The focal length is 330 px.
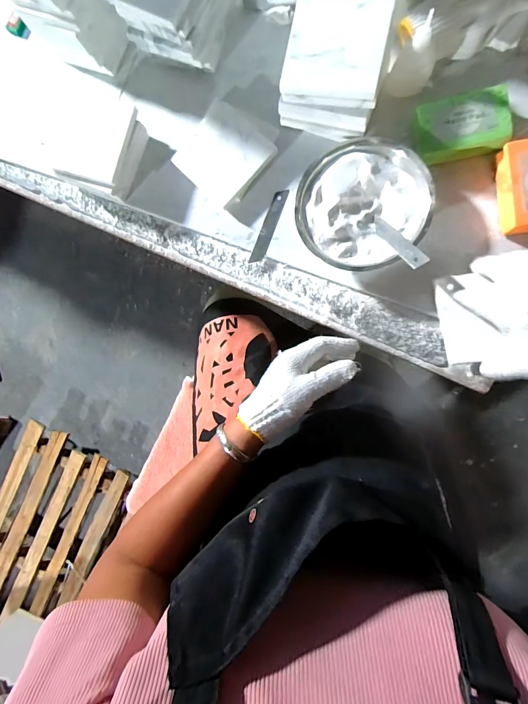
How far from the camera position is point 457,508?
3.555ft

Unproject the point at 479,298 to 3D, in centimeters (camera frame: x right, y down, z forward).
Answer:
(22.2, -5.5, 34.1)

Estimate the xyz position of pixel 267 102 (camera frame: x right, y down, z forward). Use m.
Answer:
(0.004, -0.321, 0.428)

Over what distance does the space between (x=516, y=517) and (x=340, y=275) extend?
1176mm

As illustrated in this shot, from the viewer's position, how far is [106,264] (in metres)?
1.26

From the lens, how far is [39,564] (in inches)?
41.21

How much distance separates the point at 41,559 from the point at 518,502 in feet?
5.09

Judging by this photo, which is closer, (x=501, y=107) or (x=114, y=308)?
(x=501, y=107)

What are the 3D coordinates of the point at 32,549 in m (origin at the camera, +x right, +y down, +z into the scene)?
(-0.736, 0.627, 1.057)

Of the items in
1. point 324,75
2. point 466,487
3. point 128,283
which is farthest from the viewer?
point 128,283

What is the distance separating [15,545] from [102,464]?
35.2 cm

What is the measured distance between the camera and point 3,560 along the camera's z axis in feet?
3.39

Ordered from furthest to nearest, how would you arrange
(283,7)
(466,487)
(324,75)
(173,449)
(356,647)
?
1. (466,487)
2. (173,449)
3. (283,7)
4. (324,75)
5. (356,647)

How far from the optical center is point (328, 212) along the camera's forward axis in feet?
1.26

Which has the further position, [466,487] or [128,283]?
[128,283]

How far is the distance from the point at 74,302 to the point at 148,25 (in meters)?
1.08

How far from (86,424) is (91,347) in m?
0.29

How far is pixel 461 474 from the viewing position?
1088 millimetres

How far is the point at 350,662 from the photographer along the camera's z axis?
0.19 metres

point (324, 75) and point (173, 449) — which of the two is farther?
point (173, 449)

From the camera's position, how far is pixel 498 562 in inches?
41.67

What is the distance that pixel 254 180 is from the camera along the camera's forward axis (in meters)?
0.43

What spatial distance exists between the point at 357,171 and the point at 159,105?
0.934 feet
